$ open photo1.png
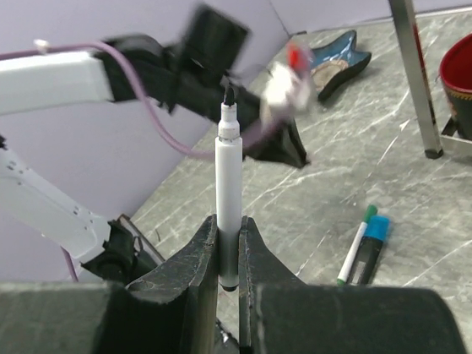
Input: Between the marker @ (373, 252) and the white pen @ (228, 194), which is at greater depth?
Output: The marker
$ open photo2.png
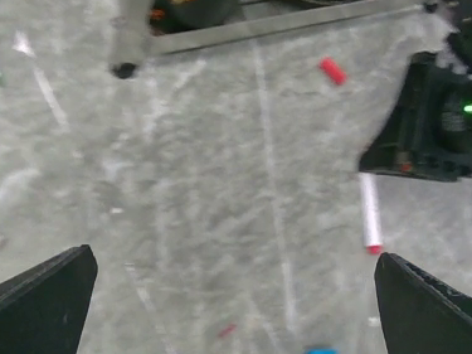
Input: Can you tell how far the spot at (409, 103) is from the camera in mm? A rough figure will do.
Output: Roughly 402 mm
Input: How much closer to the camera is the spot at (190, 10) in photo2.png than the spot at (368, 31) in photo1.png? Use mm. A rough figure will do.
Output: 367 mm
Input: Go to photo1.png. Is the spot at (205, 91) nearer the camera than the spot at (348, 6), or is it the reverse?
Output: The spot at (205, 91)
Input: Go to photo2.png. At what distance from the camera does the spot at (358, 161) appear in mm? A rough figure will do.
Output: Roughly 481 mm
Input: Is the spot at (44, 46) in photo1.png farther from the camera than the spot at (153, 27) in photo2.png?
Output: No
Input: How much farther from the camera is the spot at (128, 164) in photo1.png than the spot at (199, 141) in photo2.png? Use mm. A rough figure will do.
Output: 399 mm
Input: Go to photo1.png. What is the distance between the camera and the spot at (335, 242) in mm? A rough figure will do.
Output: Roughly 464 mm
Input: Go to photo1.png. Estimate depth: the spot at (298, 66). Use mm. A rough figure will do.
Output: Roughly 346 mm
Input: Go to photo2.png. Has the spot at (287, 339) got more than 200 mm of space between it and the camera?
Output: Yes
